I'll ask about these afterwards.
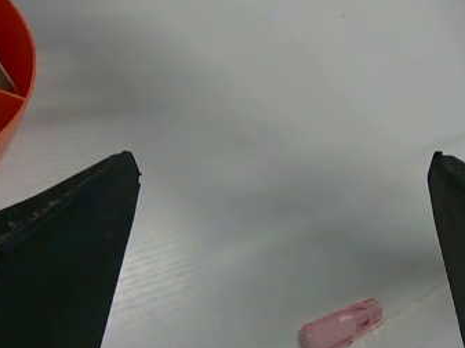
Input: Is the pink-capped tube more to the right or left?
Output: Right
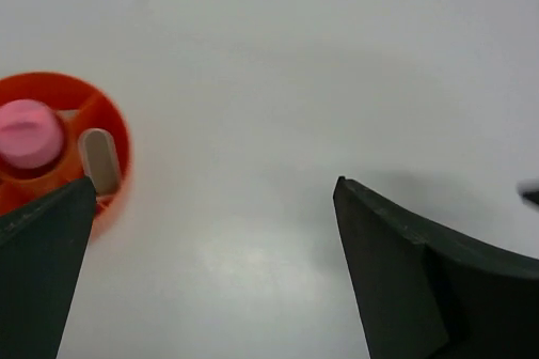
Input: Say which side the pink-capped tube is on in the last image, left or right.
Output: Left
